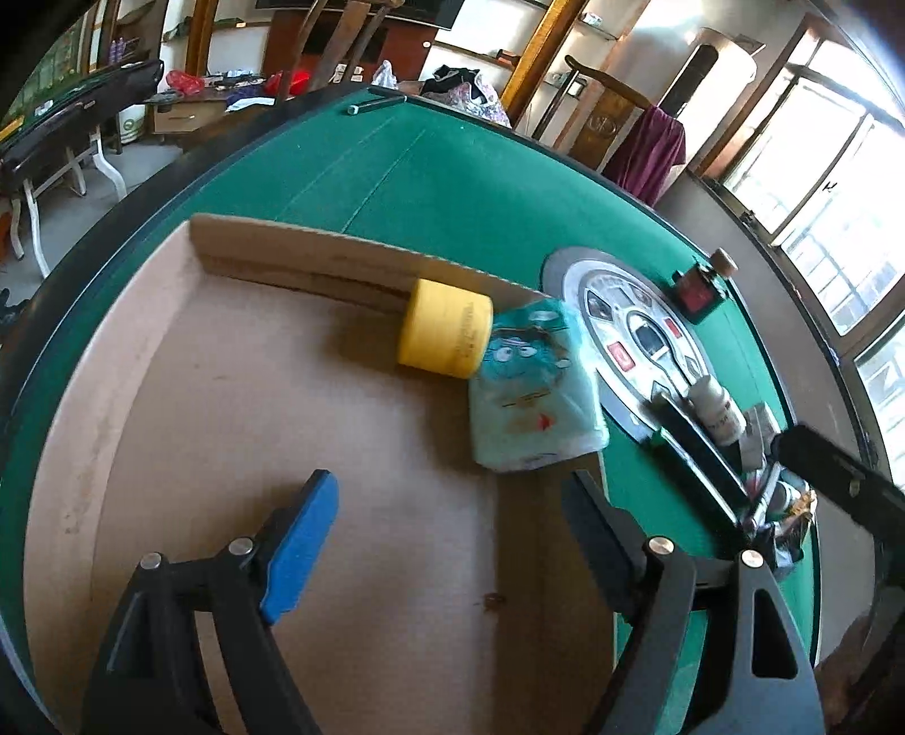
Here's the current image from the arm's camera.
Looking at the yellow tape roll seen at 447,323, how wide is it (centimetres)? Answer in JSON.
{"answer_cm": 3.5}
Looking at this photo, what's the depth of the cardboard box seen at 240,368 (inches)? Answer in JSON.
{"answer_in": 5.2}
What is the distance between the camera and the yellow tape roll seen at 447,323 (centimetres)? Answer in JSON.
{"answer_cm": 13.8}
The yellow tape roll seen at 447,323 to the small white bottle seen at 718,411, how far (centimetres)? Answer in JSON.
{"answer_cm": 23.2}
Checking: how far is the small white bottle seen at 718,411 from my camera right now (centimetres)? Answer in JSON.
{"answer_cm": 21.6}
